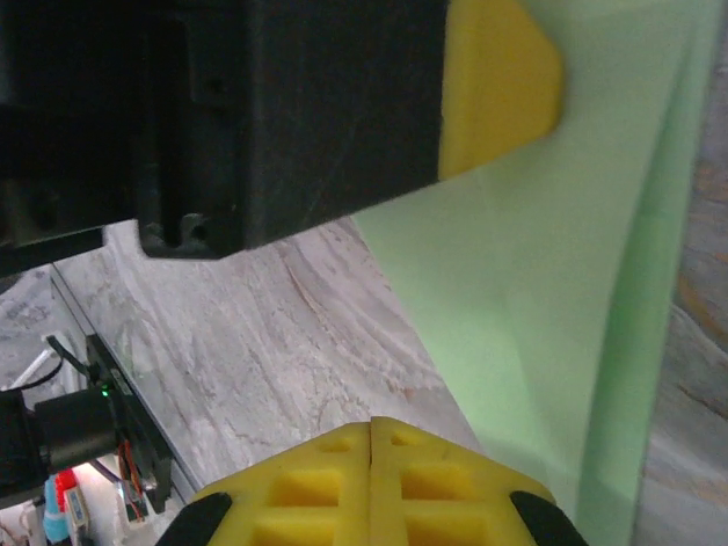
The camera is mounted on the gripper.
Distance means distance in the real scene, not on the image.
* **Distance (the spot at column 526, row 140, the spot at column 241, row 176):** 55 mm
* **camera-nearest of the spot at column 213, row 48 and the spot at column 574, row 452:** The spot at column 213, row 48
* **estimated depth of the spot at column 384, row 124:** 73 mm
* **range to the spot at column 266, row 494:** 66 mm
